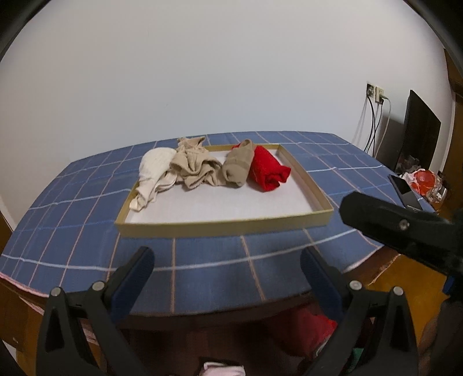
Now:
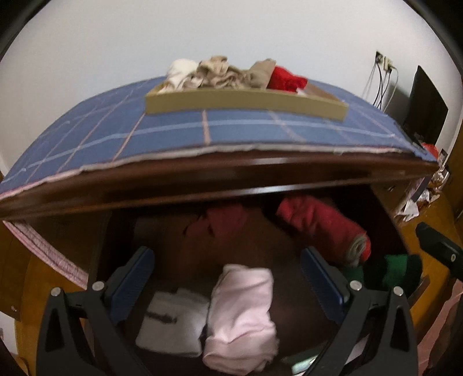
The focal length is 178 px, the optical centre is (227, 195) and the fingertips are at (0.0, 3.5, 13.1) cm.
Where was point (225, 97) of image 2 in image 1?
[194, 228]
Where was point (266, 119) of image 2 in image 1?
[235, 257]
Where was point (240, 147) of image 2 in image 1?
[203, 312]
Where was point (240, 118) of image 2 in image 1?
[209, 259]
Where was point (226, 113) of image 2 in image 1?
[196, 243]
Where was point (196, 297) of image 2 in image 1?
out of view
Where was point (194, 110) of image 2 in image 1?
[164, 238]
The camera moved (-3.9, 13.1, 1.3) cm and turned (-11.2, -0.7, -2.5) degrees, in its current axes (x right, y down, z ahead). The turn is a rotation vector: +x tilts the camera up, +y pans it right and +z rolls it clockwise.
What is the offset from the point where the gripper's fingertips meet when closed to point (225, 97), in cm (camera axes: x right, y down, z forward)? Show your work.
Same point in image 1: (194, 228)
Lens distortion: too large to triangulate
Depth by eye ≈ 21.8 cm
Right of the camera ≈ -0.3 cm
Down from the camera ≈ -13.5 cm
From the fingertips = (right, down, depth) - fingertips = (-0.3, -13.5, 21.8) - (0.0, 3.5, 13.1) = (-0.3, -17.0, 8.7) cm
Between the fingers? no
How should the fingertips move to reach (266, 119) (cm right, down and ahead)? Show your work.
Same point in image 1: (235, 257)
Lens distortion: too large to triangulate
Depth by eye ≈ 21.0 cm
Right of the camera ≈ 5.0 cm
Down from the camera ≈ -9.9 cm
From the fingertips = (right, down, depth) - fingertips = (5.0, -9.9, 21.0) - (0.0, 3.5, 13.1) = (5.0, -13.4, 7.9) cm
Between the fingers? no
